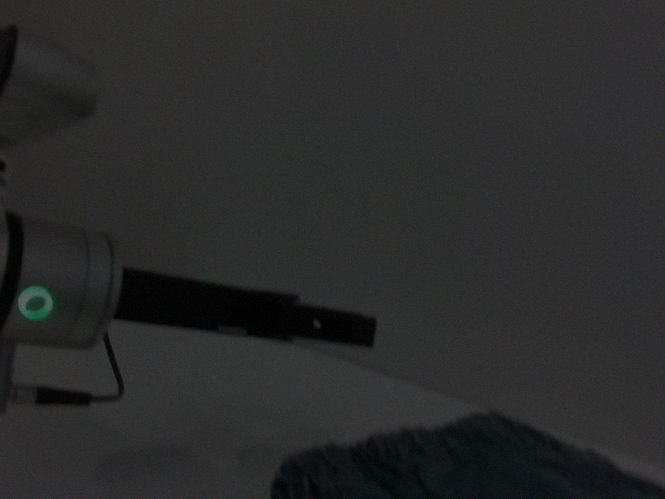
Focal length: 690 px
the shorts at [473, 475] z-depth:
399 millimetres
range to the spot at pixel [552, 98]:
477 millimetres
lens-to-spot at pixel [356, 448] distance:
423 millimetres
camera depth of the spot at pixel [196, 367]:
598 millimetres
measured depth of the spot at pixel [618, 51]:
446 millimetres
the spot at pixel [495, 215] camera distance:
513 millimetres
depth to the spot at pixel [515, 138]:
497 millimetres
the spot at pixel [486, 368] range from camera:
534 millimetres
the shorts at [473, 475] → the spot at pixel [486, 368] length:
145 millimetres
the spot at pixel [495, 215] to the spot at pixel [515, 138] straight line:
57 millimetres
